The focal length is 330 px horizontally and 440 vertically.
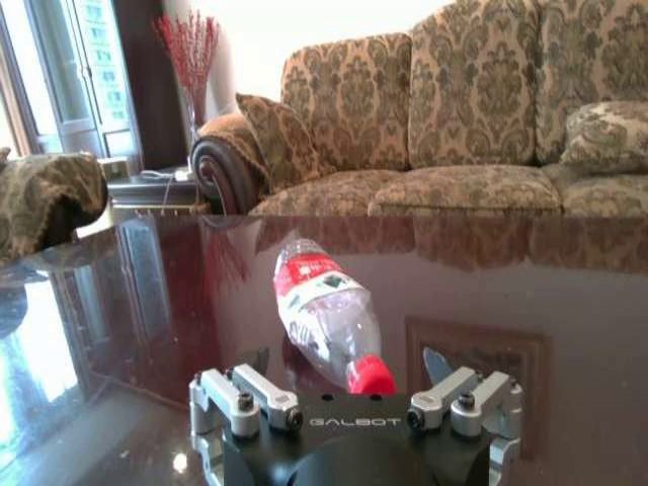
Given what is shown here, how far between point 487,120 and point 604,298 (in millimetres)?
1237

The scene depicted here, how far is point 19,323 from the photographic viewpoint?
0.453 m

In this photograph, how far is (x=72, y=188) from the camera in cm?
116.7

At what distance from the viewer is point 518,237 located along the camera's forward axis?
0.518 meters

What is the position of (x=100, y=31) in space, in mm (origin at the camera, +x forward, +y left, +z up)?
(2357, 1628, 1163)

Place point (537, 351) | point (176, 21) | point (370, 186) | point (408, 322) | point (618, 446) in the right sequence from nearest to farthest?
point (618, 446)
point (537, 351)
point (408, 322)
point (370, 186)
point (176, 21)

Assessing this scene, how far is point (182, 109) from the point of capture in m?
2.673

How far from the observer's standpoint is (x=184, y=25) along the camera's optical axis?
2.285m

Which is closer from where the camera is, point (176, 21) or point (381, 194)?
point (381, 194)

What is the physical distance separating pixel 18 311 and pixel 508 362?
653 mm

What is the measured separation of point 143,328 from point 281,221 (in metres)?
0.412

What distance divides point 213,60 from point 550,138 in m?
2.173

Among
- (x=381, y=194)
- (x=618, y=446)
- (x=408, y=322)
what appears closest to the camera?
(x=618, y=446)

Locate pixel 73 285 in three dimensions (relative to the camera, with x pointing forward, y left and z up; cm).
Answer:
(56.2, 43.6, -4.9)

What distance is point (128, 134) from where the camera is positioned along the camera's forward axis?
2459 millimetres

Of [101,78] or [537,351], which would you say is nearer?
[537,351]

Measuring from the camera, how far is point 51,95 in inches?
107.48

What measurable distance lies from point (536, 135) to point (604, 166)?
43.5cm

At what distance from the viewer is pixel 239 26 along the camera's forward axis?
7.398 ft

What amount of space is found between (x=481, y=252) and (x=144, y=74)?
2616mm

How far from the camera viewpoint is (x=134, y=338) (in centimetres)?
38.1

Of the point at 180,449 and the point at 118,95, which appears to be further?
the point at 118,95

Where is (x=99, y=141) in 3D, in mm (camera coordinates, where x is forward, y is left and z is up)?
(2549, 1769, 619)
